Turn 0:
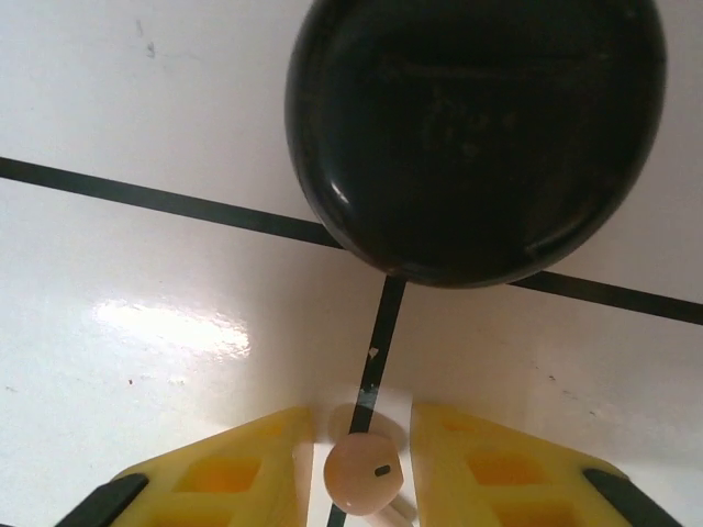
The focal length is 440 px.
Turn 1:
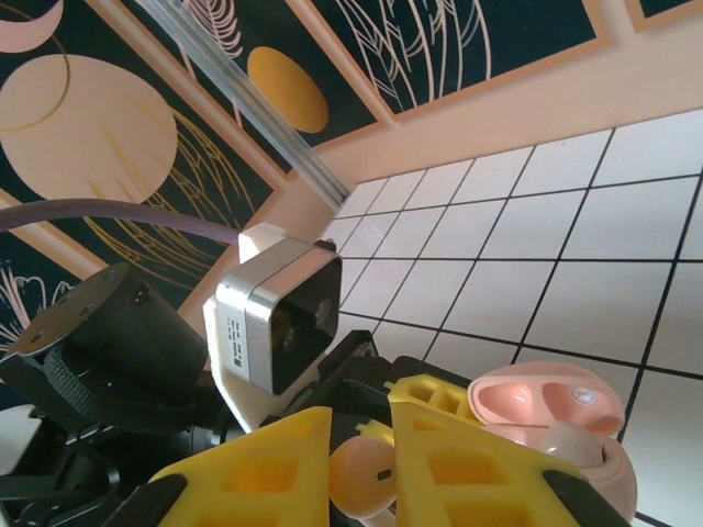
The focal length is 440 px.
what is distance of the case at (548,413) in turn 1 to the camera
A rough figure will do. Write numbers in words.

one hundred thirty-eight millimetres

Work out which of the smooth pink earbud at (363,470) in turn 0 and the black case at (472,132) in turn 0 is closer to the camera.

the black case

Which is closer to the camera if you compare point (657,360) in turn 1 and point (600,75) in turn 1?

point (657,360) in turn 1

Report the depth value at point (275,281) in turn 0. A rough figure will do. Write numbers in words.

eighty-four millimetres

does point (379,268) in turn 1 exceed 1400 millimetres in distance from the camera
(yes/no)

no

